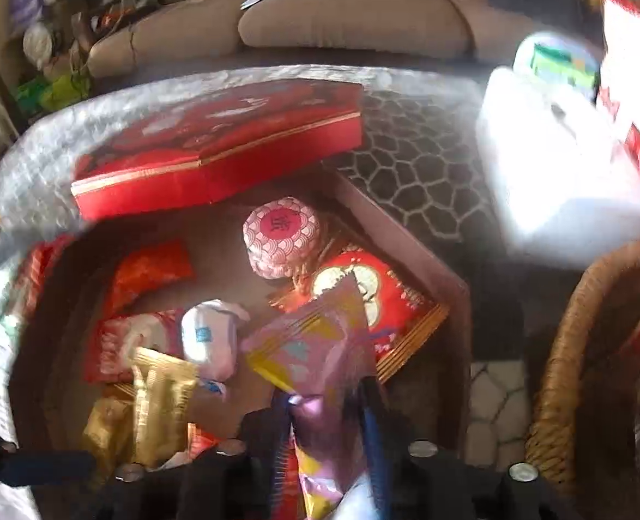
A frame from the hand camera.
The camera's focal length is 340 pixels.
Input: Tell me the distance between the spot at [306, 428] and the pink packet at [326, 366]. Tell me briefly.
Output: Best guess: 2.2 centimetres.
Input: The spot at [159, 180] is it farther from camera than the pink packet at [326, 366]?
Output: yep
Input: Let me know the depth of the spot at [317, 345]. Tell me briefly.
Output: Somewhere near 10.3 centimetres.
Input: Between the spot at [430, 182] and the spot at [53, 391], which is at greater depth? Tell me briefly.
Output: I think the spot at [430, 182].
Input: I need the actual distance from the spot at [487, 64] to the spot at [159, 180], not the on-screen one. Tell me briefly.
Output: Estimated: 92.8 centimetres.
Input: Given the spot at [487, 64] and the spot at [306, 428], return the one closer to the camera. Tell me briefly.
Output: That would be the spot at [306, 428].
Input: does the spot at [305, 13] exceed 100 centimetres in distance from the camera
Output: nope
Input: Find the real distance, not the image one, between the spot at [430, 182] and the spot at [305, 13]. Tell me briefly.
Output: The distance is about 76.3 centimetres.
